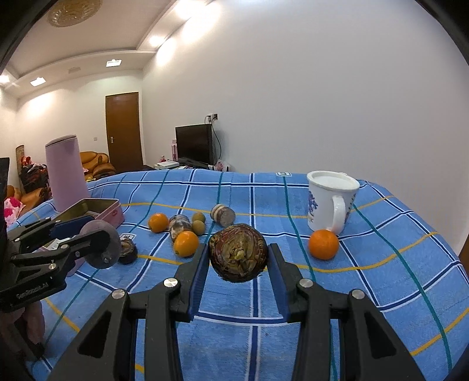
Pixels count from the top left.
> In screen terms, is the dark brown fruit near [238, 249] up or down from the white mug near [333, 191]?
Down.
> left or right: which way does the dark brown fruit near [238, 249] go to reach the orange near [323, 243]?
Right.
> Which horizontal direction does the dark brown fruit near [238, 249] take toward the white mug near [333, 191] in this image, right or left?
Right.
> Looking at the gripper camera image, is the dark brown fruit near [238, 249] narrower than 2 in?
Yes.
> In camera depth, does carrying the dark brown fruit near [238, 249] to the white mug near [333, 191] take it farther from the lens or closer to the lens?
Farther.
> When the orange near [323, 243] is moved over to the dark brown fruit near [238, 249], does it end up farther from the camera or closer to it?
Closer.
